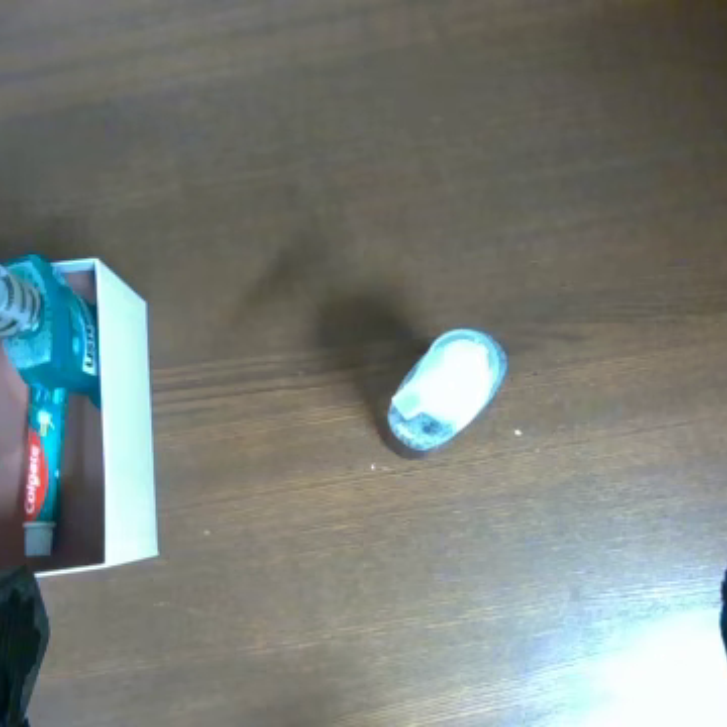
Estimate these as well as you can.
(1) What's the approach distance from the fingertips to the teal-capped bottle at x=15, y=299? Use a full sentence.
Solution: To be level with the teal-capped bottle at x=15, y=299, the gripper must still advance 9.2 inches.
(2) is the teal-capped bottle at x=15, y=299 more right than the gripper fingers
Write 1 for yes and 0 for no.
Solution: 0
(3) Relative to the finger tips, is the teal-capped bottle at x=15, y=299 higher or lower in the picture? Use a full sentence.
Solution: In the picture, the teal-capped bottle at x=15, y=299 appears higher than the finger tips.
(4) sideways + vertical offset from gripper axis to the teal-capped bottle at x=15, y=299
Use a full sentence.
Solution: The sideways and vertical offset from the gripper's axis to the teal-capped bottle at x=15, y=299 is 6.8 inches to the left and 1.4 inches down.
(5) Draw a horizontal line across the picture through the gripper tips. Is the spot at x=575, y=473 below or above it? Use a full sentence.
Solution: The spot at x=575, y=473 appears above the gripper tips in the picture.
